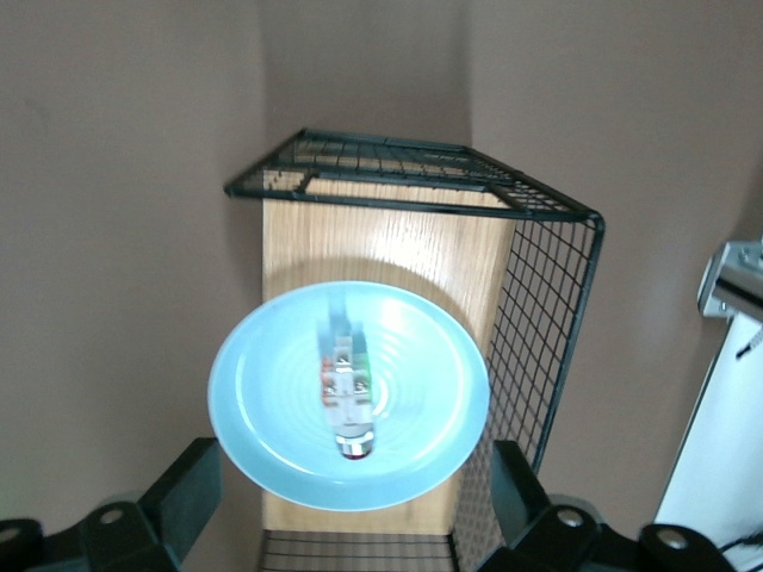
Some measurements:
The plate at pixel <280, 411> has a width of 0.18 meters.
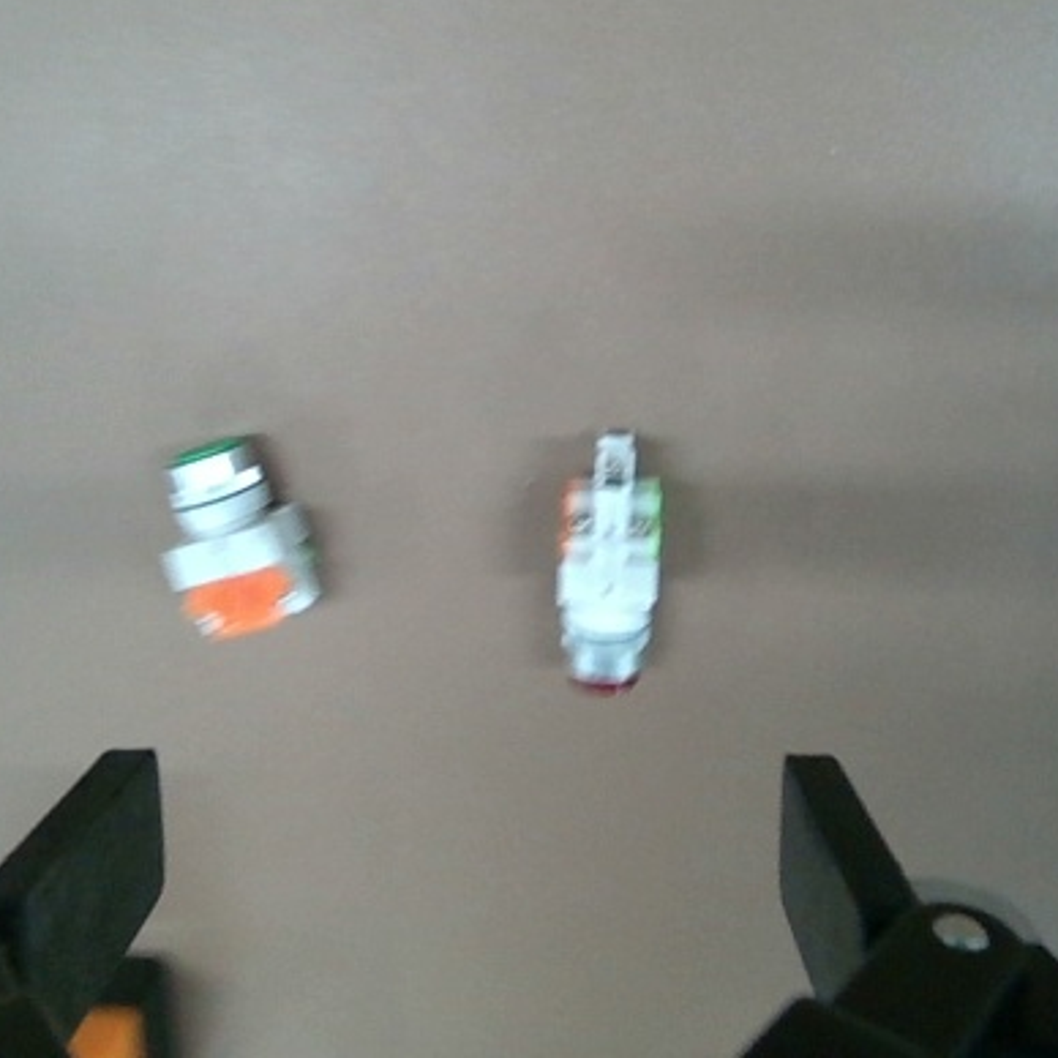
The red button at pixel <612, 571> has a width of 0.03 meters.
